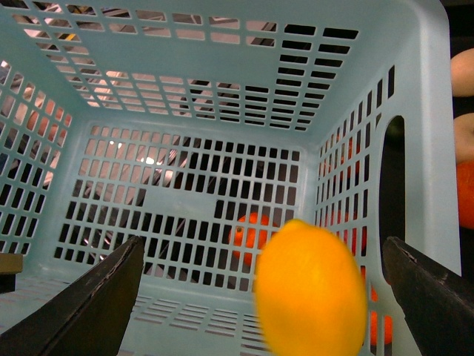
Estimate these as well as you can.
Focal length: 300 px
Which should be considered closer to the gripper's fingertips, the orange near (239, 233) or the lemon near (306, 317)?
the lemon
left or right: which way does the basket near (161, 122) go to reach the lemon near (306, 317)?
right
Does the basket near (161, 122) need to move down or up in the image so that it reaches the lemon near (306, 317)?
down
With the basket near (161, 122) as the destination, does the lemon near (306, 317) travel closer to the camera or farther from the camera?
farther
